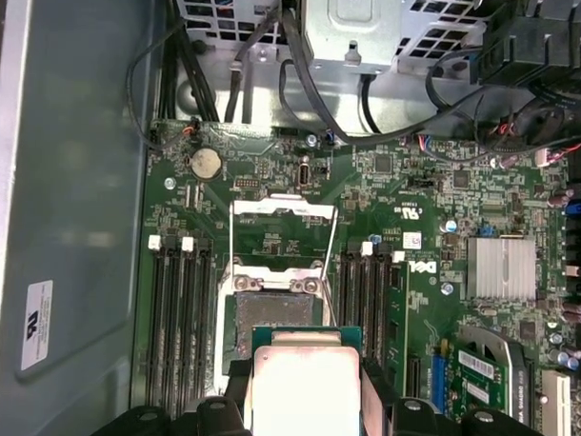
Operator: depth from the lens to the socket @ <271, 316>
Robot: Approximately 0.248 m
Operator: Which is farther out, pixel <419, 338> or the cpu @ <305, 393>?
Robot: Pixel <419, 338>
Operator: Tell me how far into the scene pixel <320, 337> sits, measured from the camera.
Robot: Approximately 0.154 m
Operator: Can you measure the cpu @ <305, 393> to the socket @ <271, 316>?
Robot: Approximately 0.104 m
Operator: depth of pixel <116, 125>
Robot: Approximately 0.204 m
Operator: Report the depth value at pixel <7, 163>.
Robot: Approximately 0.102 m
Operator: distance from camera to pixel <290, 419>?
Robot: Approximately 0.146 m
